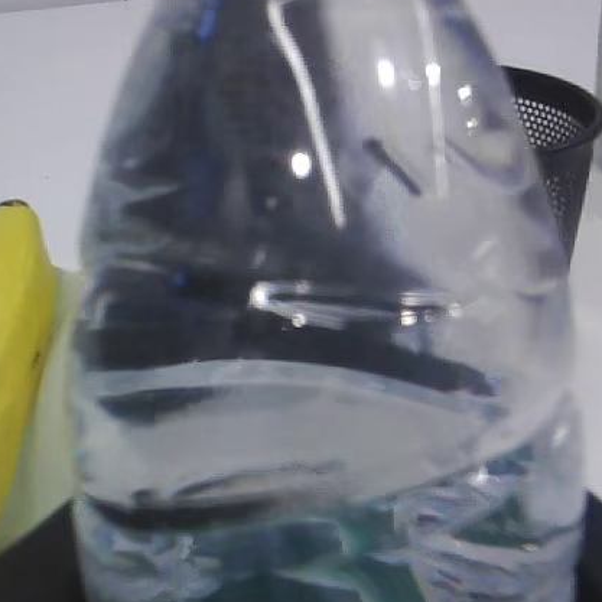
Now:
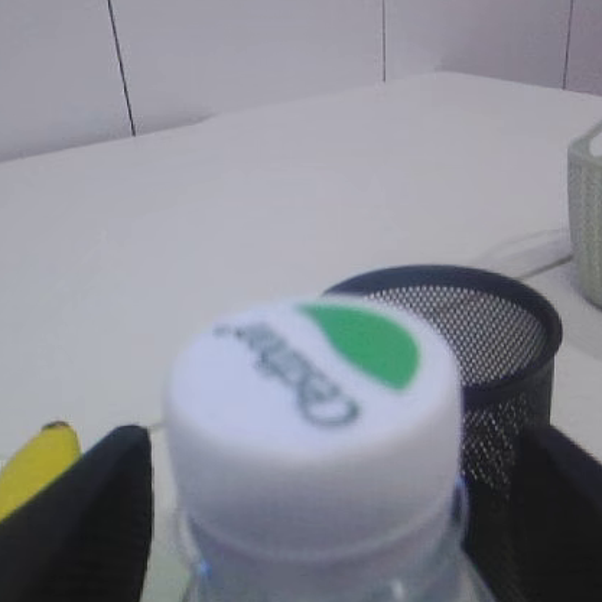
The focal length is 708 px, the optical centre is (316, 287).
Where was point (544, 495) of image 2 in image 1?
on the gripper
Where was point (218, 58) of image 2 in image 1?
out of view
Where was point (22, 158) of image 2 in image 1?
[3, 14]
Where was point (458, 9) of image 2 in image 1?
out of view
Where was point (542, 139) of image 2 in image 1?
[562, 27]
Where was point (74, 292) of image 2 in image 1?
[51, 134]
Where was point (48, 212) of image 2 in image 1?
[27, 62]
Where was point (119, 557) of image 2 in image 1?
on the gripper
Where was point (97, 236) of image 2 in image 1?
[79, 86]
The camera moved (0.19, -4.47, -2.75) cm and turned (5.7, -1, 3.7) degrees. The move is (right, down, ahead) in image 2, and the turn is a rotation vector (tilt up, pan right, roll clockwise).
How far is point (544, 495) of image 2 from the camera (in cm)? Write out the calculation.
In image 1: it moves with the camera, so can't triangulate
Depth by eye ≈ 10.1 cm
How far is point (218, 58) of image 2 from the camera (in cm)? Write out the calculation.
In image 1: out of view, so can't triangulate
Depth by eye ≈ 93.3 cm
